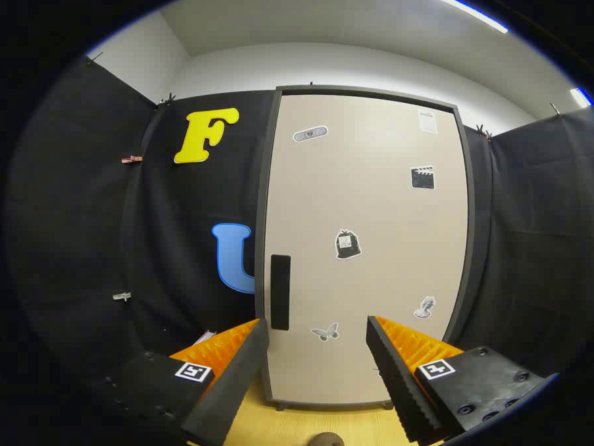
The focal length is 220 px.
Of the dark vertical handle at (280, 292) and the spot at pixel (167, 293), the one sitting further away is the spot at pixel (167, 293).
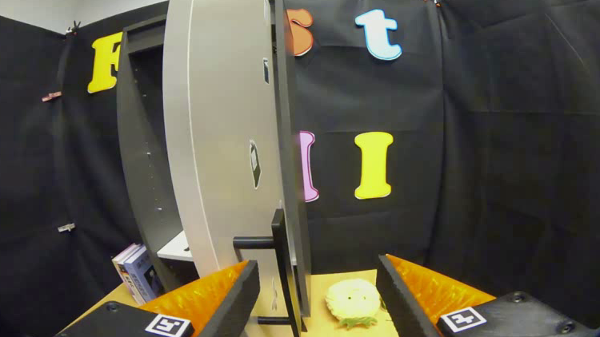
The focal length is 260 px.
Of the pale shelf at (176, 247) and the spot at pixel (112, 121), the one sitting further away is the spot at pixel (112, 121).
